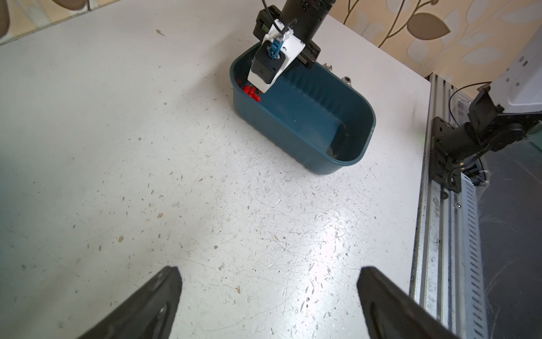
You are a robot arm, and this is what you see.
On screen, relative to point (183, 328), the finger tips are higher.
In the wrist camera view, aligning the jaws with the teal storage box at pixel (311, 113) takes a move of 8.3 centimetres right and 0.6 centimetres up.
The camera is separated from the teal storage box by 38.3 centimetres.
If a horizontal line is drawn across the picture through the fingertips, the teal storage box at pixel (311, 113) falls above it.
